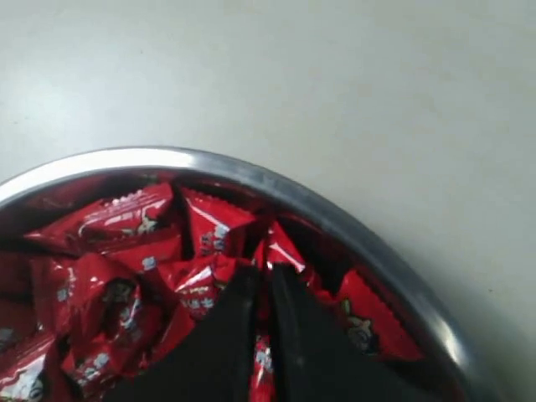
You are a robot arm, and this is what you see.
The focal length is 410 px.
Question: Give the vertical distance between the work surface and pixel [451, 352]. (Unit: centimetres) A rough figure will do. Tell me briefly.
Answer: Its height is 4 cm.

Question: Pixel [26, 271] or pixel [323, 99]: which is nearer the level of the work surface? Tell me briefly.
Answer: Pixel [323, 99] is lower.

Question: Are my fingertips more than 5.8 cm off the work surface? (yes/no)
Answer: no

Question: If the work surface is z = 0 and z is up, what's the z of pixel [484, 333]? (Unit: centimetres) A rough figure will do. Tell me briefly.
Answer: Its height is 0 cm.

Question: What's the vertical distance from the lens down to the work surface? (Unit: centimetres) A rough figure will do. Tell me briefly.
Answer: It's 16 cm up.

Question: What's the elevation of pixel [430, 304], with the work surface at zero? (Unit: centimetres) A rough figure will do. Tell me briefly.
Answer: It's 4 cm up.

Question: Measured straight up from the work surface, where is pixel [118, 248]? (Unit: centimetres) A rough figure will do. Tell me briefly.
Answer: It's 3 cm up.

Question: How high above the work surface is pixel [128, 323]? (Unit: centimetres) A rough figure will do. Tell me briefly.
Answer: Its height is 3 cm.

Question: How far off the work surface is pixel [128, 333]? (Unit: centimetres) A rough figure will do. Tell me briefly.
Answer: It's 3 cm up.

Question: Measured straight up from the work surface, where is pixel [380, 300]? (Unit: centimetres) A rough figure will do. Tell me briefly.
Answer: Its height is 3 cm.

